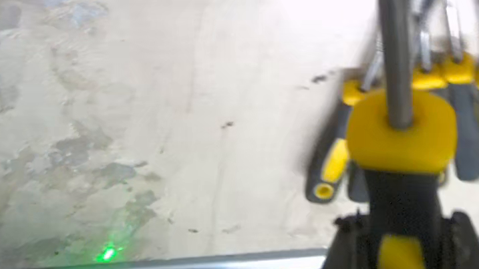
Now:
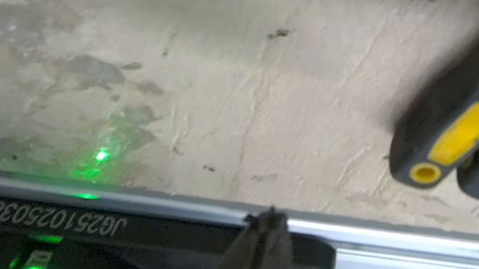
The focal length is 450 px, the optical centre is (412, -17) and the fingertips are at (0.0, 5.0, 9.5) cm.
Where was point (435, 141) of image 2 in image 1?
[323, 167]
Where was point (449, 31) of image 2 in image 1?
[321, 104]
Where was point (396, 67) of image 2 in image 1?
[298, 131]
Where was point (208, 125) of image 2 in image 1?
[190, 196]
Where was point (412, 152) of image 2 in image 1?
[313, 180]
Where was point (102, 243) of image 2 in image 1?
out of view
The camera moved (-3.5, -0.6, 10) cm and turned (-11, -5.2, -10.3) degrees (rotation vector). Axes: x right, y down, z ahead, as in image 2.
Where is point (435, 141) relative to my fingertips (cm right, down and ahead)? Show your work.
Match in image 1: (323, 167)
Lens distortion: small
Without the rotation = (323, 167) rotated by (11, 5.2, 10.3) degrees = (347, 57)
Parallax in x = 347 - 435 = -88 px
Pixels from centre = 347 - 412 = -65 px
Depth = (focal length * move right - pixels from centre * move ahead) / parallax = (450 * (-3.5) - (-65) * 10) / (-88) = (-1575 - (-650)) / (-88) = -925 / (-88) = 10.5 cm
Right of the camera ≈ 0.6 cm
Down from the camera ≈ 3.5 cm
Offset = (right, down, depth) - fingertips = (0.6, 3.5, 10.5) - (0.0, 5.0, 9.5) = (0.6, -1.5, 1.0) cm
Between the fingers? no
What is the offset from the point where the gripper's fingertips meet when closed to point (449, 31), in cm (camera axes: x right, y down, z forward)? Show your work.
Match in image 1: (321, 104)
Lens distortion: small
Without the rotation = (321, 104) rotated by (11, 5.2, 10.3) degrees = (353, 0)
Parallax in x = 353 - 449 = -96 px
Pixels from centre = 353 - 412 = -59 px
Depth = (focal length * move right - pixels from centre * move ahead) / parallax = (450 * (-3.5) - (-59) * 10) / (-96) = (-1575 - (-590)) / (-96) = -985 / (-96) = 10.3 cm
Right of the camera = (x - centre x) * depth / focal length = (449 - 412) * 10.3 / 450 = 0.8 cm
Down from the camera = (y - centre y) * depth / focal length = (31 - (-17)) * 10.3 / 450 = 1.1 cm
Offset = (right, down, depth) - fingertips = (0.8, 1.1, 10.3) - (0.0, 5.0, 9.5) = (0.8, -3.9, 0.8) cm
Between the fingers? no
